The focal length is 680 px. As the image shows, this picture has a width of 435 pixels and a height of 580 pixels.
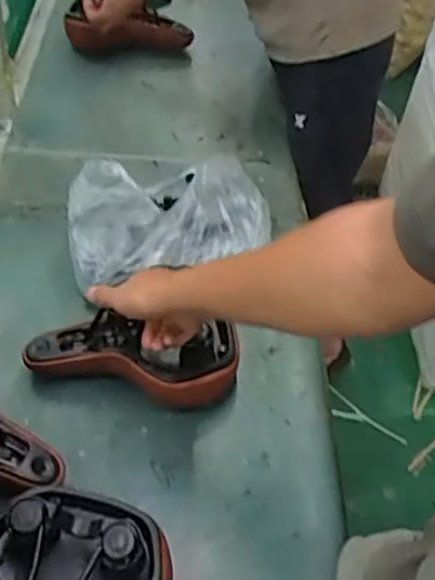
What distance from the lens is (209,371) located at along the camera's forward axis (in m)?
0.786

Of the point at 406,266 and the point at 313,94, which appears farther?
the point at 313,94

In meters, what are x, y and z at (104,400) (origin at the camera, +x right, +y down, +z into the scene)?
(-0.136, 0.133, 0.812)

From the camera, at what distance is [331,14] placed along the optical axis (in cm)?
105.2

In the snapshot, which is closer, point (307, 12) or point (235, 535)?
point (235, 535)

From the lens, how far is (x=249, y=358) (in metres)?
0.874

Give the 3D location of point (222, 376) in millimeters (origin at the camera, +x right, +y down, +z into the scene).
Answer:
(6, 101, 794)

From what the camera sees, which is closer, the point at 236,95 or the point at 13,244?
the point at 13,244

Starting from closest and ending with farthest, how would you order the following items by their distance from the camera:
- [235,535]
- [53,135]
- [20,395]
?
[235,535] < [20,395] < [53,135]

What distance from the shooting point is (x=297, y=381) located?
84.1 centimetres

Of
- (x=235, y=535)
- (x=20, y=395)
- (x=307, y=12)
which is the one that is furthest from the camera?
(x=307, y=12)

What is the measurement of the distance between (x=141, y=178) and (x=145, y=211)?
188 millimetres

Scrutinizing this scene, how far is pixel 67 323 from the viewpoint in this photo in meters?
1.006

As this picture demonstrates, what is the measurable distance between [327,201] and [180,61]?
41.8 cm

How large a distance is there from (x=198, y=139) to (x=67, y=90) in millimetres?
264

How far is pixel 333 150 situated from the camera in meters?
1.231

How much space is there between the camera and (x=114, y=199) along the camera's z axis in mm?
921

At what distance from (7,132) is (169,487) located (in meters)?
0.710

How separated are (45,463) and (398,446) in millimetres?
1048

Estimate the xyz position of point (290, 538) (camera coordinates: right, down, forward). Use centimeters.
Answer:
(7.8, 26.5, 72.7)

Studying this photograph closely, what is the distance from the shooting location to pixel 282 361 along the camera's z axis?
86.4 centimetres

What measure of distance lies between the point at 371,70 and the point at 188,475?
0.738 m

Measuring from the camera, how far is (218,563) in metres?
0.702
